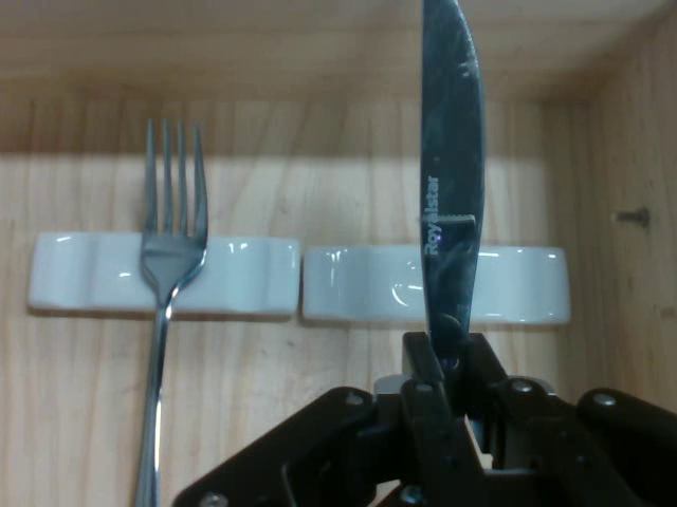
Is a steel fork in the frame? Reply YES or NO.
YES

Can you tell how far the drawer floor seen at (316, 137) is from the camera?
About 29.0cm.

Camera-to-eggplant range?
I can't tell, because I don't see any eggplant.

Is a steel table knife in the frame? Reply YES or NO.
YES

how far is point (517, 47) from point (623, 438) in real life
Roughly 17.3cm.

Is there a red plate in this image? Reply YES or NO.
NO

